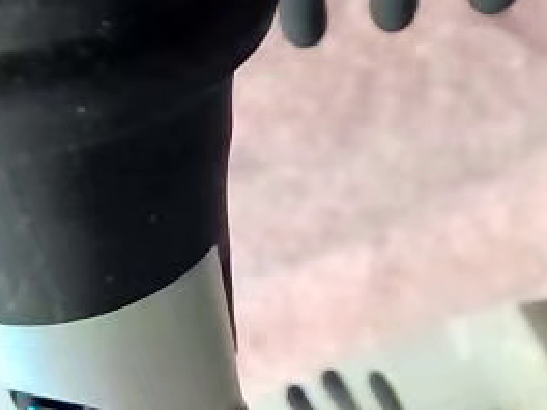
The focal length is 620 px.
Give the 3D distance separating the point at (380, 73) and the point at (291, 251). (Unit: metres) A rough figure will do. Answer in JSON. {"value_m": 0.10}
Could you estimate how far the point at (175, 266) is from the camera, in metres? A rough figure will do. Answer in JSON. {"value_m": 0.08}
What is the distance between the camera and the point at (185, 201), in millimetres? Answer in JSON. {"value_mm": 72}
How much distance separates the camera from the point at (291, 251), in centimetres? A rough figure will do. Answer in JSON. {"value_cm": 30}
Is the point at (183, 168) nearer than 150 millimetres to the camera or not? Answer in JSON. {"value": true}
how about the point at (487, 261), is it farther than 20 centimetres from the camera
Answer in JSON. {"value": true}
